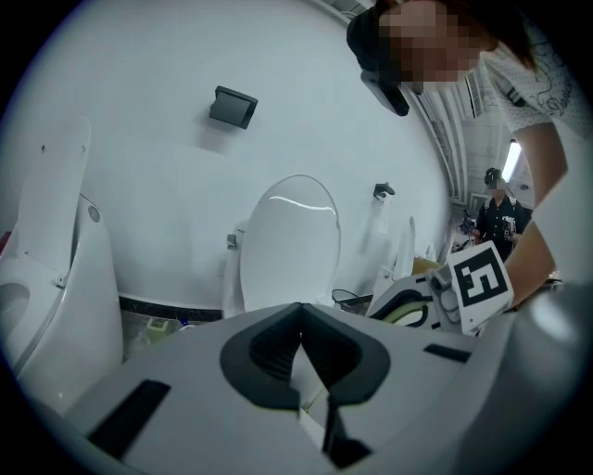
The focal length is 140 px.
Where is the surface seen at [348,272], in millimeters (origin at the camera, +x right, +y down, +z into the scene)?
(416, 289, 1085)

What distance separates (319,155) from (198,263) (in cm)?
82.3

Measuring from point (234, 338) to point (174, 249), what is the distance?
67.4 cm

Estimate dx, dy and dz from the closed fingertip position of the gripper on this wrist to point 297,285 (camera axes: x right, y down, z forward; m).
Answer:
(-0.008, 0.108, 0.342)

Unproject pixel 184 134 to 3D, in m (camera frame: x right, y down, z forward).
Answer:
(-0.461, -0.417, 0.400)

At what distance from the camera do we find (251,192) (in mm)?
598

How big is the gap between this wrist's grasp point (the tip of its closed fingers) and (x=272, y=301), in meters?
0.341

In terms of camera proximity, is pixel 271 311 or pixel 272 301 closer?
pixel 271 311

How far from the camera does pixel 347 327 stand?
6.9 centimetres

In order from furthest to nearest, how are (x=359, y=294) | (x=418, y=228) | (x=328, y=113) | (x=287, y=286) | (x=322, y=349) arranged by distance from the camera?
(x=418, y=228) → (x=359, y=294) → (x=328, y=113) → (x=287, y=286) → (x=322, y=349)

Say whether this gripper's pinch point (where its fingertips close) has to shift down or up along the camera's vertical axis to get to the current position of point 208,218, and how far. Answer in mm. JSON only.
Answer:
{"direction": "up", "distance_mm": 134}

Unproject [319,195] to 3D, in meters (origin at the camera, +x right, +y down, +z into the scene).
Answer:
(0.074, -0.144, 0.468)

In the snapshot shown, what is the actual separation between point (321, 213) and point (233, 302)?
0.390m

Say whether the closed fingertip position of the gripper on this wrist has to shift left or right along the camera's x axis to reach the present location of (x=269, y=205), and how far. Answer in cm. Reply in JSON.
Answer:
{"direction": "left", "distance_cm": 8.8}

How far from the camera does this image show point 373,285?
1374 millimetres

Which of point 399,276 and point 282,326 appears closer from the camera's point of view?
point 282,326

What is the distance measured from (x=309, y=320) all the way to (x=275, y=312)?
2.6 centimetres

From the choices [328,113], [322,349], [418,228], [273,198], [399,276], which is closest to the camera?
[322,349]

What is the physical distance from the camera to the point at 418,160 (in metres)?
1.248

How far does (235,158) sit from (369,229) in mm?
1045

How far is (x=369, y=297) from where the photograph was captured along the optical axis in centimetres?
137.4

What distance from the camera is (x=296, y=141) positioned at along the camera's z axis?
0.619m

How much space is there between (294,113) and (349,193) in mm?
576

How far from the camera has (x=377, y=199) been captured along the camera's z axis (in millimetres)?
1028

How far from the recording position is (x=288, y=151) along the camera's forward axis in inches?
24.38

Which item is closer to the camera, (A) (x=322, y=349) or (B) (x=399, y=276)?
(A) (x=322, y=349)

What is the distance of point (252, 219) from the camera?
35.6 cm
